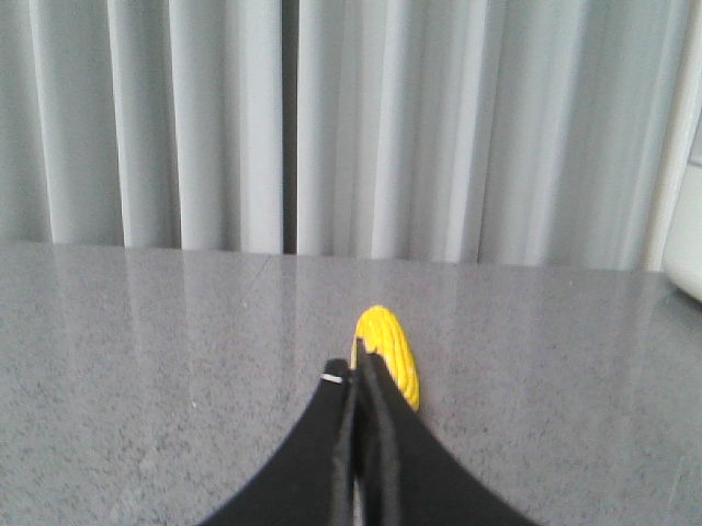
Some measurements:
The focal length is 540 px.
Give me the depth of the spot at pixel column 408, row 410. (Unit: millimeters) Format: JSON
=> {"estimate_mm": 90}
camera to the spot at pixel column 655, row 472 distance pls
(Unit: millimeters) Format: JSON
=> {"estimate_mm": 360}
Can you tell if the spot at pixel column 417, row 433 is more than 60 millimeters away from the camera? Format: JSON
=> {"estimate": true}
whether the spot at pixel column 452, row 59 is farther from the viewer than the spot at pixel column 602, row 432
Format: JSON
=> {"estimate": true}
Estimate how far the spot at pixel column 233, row 60 lies from the spot at pixel column 655, row 472 in the physical scene. (Unit: millimeters) Format: JSON
=> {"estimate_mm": 674}
Find the depth of the spot at pixel column 233, row 60. (Unit: millimeters) Format: JSON
=> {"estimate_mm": 753}
